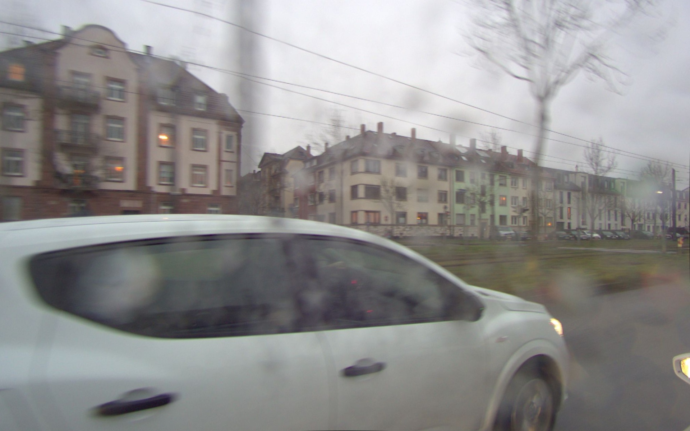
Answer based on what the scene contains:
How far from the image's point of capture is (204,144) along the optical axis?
115 ft

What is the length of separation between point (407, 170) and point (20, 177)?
1557 inches

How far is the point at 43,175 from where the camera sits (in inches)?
1118

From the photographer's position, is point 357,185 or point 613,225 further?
point 613,225

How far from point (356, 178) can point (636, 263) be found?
3508 cm

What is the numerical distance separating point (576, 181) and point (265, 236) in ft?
272

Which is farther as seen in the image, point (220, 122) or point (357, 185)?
point (357, 185)

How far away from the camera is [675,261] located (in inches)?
463

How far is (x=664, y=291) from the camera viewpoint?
24.9 ft

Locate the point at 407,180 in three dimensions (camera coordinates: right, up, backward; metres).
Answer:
(8.09, 4.86, -47.87)

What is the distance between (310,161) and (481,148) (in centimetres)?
3693

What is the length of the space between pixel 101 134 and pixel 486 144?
1241 inches

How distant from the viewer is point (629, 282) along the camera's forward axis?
8474 millimetres

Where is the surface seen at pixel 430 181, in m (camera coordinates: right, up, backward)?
(11.66, 5.01, -49.98)

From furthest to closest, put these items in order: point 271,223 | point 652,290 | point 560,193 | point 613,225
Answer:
point 613,225
point 560,193
point 652,290
point 271,223

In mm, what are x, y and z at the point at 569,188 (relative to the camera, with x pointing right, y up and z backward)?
(42915, 5608, -68439)

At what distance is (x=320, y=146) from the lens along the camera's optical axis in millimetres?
19365

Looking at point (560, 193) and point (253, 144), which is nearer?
point (253, 144)

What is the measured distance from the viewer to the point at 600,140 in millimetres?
31574

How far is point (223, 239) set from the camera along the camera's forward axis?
5.11ft

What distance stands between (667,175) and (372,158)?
31.9 meters

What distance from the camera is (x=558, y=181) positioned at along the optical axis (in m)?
67.2

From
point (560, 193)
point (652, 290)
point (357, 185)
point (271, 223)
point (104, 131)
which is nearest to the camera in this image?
point (271, 223)
